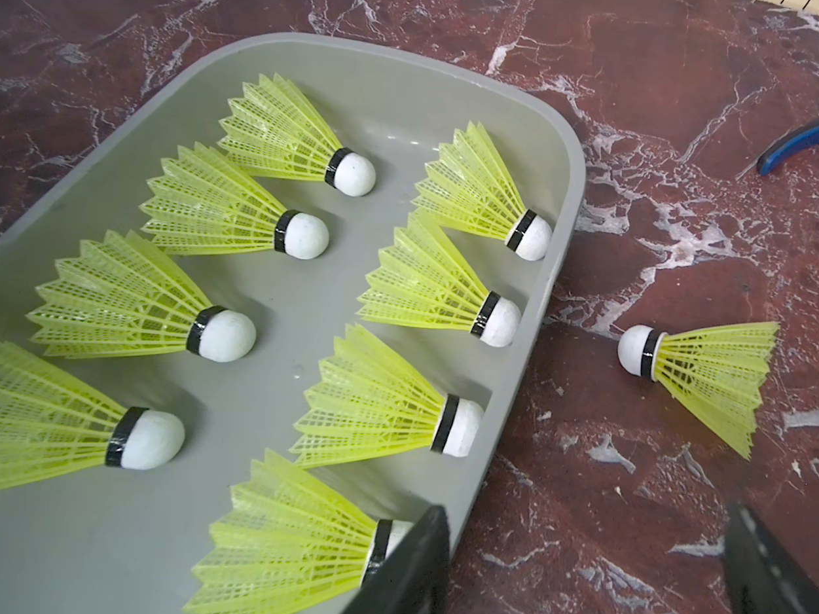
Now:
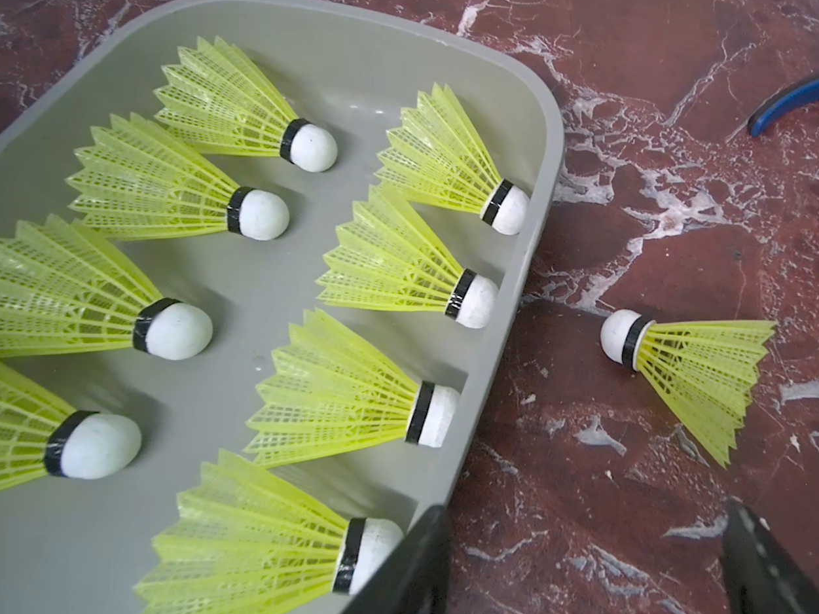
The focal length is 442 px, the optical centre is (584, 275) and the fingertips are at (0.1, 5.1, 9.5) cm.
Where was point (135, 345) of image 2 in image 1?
[189, 348]
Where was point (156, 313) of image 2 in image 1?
[208, 319]
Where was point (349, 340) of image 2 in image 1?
[384, 353]
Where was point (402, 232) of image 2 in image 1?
[436, 256]
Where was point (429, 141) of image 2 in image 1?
[462, 173]
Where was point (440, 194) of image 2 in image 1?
[469, 221]
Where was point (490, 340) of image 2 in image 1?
[514, 358]
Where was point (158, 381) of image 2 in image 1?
[200, 382]
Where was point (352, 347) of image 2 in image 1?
[387, 360]
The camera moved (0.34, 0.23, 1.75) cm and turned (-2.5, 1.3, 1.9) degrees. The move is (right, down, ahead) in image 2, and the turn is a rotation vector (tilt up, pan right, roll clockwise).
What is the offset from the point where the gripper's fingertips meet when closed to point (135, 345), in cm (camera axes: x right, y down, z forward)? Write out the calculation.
In image 1: (189, 348)
Lens distortion: small
With the camera's turn undone = (189, 348) rotated by (2.5, -1.3, -1.9) degrees = (176, 343)
Disparity in x = 176 - 135 = 41 px
Pixels from centre = 176 - 584 = -408 px
Depth = (focal length × move right - pixels from centre × move ahead) / disparity = (442 × 0.34 - (-408) × 1.75) / 41 = (150.28 - (-714)) / 41 = 864.28 / 41 = 21.1 cm
Right of the camera ≈ -21.5 cm
Down from the camera ≈ 3.1 cm
From the fingertips = (right, down, depth) - fingertips = (-21.5, 3.1, 21.1) - (0.1, 5.1, 9.5) = (-21.6, -2.0, 11.6) cm
Between the fingers? no
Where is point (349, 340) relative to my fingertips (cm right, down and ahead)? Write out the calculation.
In image 1: (384, 353)
Lens distortion: small
With the camera's turn undone = (384, 353) rotated by (2.5, -1.3, -1.9) degrees = (376, 341)
Disparity in x = 376 - 349 = 27 px
Pixels from centre = 376 - 584 = -208 px
Depth = (focal length × move right - pixels from centre × move ahead) / disparity = (442 × 0.34 - (-208) × 1.75) / 27 = (150.28 - (-364)) / 27 = 514.28 / 27 = 19.0 cm
Right of the camera ≈ -10.1 cm
Down from the camera ≈ 2.6 cm
From the fingertips = (right, down, depth) - fingertips = (-10.1, 2.6, 19.0) - (0.1, 5.1, 9.5) = (-10.2, -2.5, 9.5) cm
Between the fingers? no
